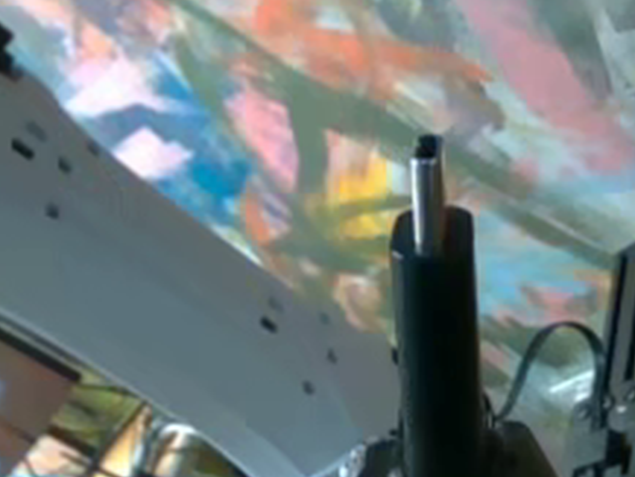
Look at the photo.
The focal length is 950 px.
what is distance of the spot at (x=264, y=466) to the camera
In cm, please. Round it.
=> 36cm from the camera.
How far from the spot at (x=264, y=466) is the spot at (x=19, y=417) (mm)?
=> It comes to 1693mm.
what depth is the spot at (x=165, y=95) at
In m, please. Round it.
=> 1.18m or so.
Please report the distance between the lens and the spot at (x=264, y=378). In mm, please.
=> Approximately 354mm.
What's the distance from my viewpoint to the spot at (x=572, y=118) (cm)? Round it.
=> Maybe 99cm.
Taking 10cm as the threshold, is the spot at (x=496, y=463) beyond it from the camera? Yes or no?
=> No
